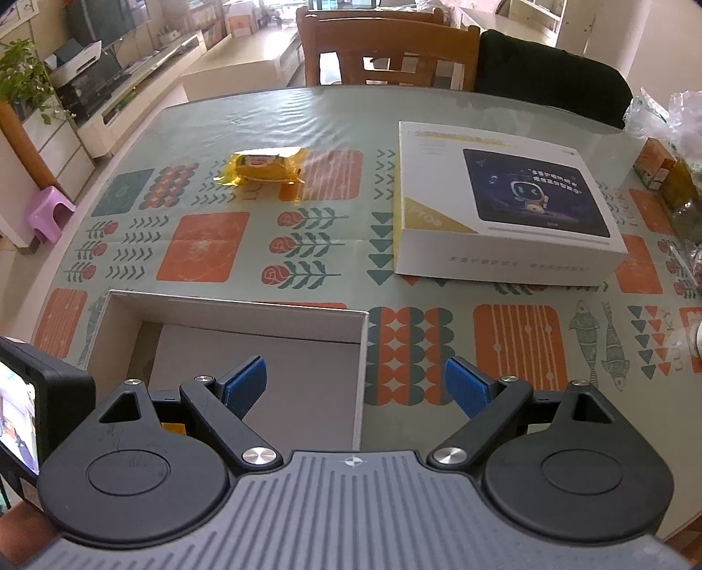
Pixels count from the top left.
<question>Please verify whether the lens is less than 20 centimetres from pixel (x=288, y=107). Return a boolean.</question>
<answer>False</answer>
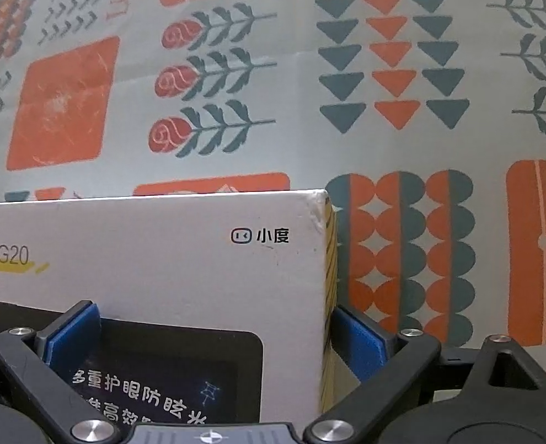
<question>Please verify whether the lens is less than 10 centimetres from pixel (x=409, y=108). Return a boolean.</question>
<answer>False</answer>
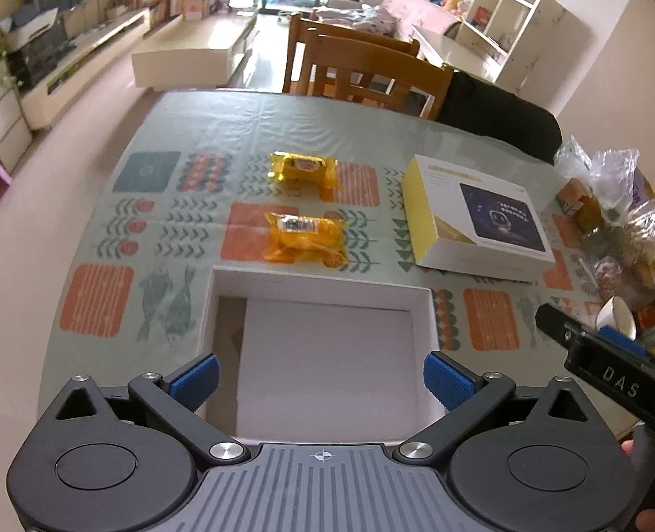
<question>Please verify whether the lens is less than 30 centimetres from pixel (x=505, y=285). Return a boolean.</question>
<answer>False</answer>
